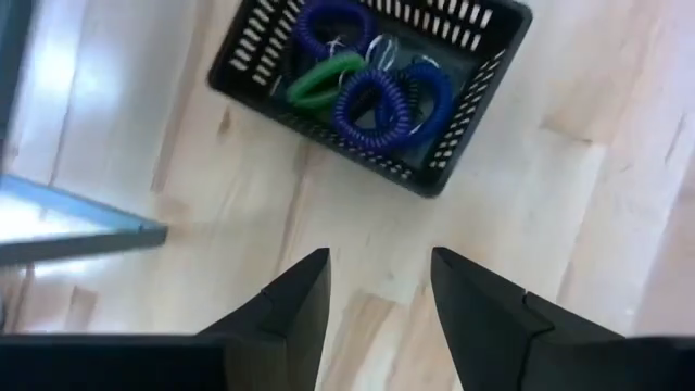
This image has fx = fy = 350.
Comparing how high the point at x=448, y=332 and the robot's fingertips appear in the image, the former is lower.
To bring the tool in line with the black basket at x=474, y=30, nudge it right.
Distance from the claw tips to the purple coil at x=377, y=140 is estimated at 12.1 cm.
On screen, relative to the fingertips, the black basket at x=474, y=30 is higher.
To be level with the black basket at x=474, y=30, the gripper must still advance 13.5 cm.
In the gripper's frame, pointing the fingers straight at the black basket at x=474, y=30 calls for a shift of 6.3 cm to the right and 7.8 cm up.
